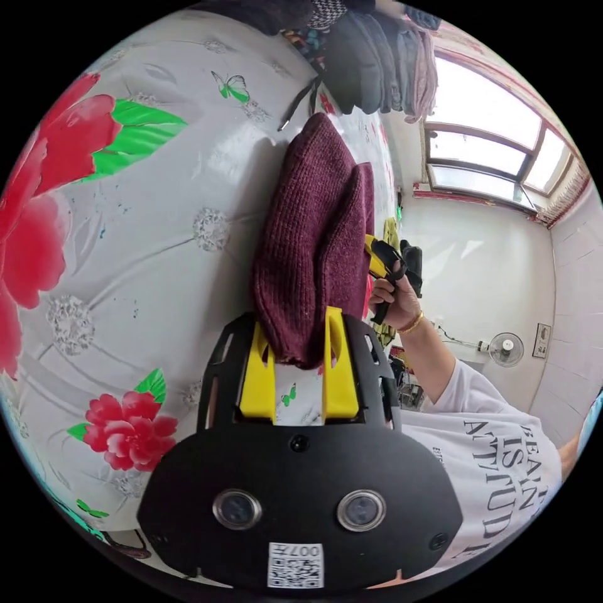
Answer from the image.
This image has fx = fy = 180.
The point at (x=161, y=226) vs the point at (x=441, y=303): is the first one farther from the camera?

no

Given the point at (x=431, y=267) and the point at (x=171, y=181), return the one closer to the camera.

Pretty sure it's the point at (x=171, y=181).

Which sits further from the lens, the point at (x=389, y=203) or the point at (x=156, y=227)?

It's the point at (x=389, y=203).

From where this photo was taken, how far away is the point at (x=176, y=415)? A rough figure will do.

About 0.10 metres from the camera.

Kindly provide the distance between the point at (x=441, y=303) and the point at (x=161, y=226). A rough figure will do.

Roughly 2.44 metres.

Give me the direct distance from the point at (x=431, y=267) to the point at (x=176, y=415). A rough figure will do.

My estimate is 2.49 metres.

